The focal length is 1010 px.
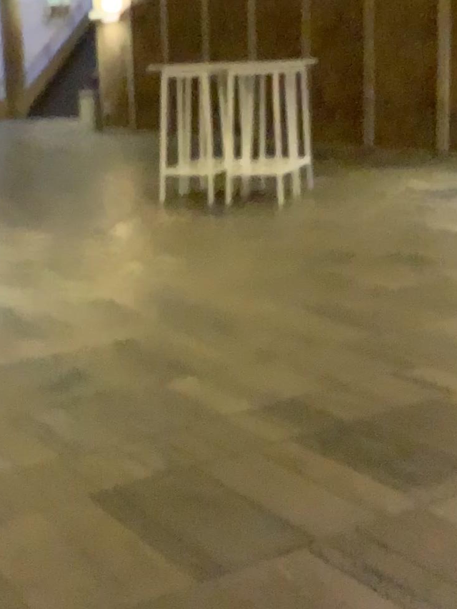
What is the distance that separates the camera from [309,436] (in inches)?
130

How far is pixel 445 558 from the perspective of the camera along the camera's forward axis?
2.52 m

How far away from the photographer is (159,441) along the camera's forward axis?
10.8ft

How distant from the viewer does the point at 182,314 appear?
4.79 metres

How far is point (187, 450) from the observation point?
3.21 meters

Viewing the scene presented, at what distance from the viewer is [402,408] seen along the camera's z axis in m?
3.52

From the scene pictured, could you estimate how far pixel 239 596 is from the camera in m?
2.35

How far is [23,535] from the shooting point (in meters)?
2.65

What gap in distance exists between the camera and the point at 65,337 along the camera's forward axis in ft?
14.7
